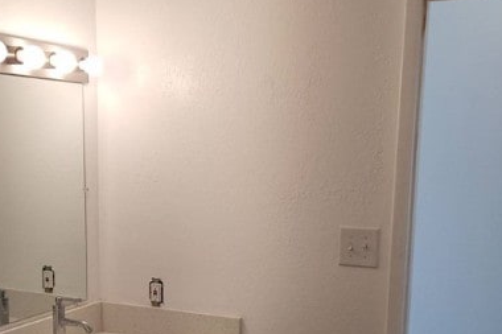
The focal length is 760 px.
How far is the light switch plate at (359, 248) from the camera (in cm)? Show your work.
Edges: (339, 248), (379, 248)
Actual size ≈ 12.7 cm
Size in the image = 379 - 339 = 40 px
Depth = focal length × actual size / size in the image = 760 × 12.7 / 40 = 241.3 cm
